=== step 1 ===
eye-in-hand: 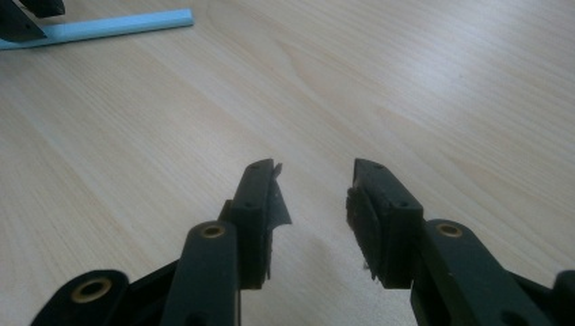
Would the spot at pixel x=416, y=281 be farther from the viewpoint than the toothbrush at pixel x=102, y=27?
No
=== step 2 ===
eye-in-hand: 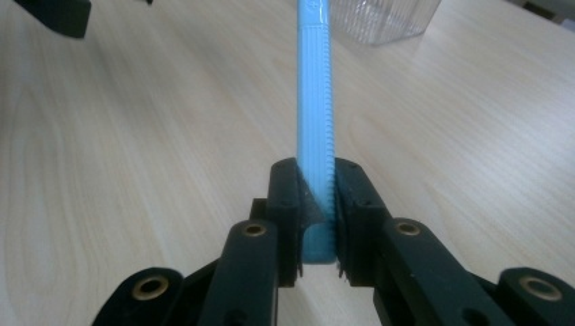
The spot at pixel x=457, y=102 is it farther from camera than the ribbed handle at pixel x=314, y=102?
Yes
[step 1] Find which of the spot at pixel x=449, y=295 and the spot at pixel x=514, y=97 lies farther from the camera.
The spot at pixel x=514, y=97
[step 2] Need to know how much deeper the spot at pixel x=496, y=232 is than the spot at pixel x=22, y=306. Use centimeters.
4.3 centimetres
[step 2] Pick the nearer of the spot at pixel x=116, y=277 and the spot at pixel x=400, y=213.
The spot at pixel x=116, y=277
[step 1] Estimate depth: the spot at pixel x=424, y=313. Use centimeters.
6.6 centimetres
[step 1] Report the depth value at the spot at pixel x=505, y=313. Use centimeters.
4.8 centimetres
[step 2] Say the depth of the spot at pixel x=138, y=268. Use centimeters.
14.0 centimetres
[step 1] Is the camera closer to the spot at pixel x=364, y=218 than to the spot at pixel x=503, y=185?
Yes
